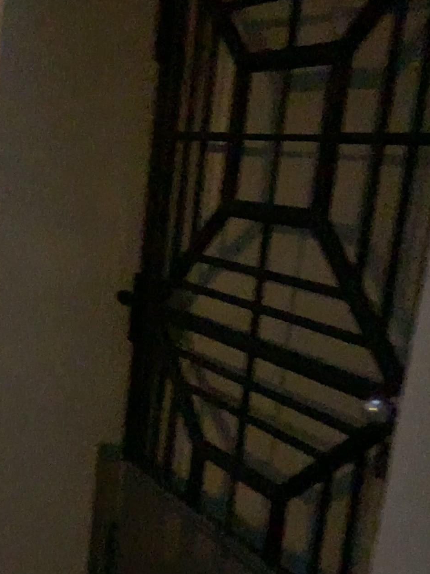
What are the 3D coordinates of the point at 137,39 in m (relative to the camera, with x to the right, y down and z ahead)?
(-0.22, -0.70, 2.11)

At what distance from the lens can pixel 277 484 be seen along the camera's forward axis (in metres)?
1.78

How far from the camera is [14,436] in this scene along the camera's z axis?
213cm

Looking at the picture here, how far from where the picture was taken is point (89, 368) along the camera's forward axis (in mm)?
2199

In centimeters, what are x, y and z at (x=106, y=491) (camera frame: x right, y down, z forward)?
(-34, 64, 224)

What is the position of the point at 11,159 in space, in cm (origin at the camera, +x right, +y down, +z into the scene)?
(-56, -35, 203)

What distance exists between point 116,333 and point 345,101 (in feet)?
3.31

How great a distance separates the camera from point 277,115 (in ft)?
5.84

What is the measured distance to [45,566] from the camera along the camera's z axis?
222 cm

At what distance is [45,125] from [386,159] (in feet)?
3.13

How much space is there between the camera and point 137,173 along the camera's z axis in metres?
2.17

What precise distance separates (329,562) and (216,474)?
1.51ft

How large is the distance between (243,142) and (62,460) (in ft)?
3.59

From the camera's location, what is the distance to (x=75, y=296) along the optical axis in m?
2.14

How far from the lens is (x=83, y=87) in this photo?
6.72 ft

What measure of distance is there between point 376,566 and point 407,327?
0.52 meters

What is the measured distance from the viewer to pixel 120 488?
7.08 ft

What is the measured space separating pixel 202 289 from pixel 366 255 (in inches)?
22.0
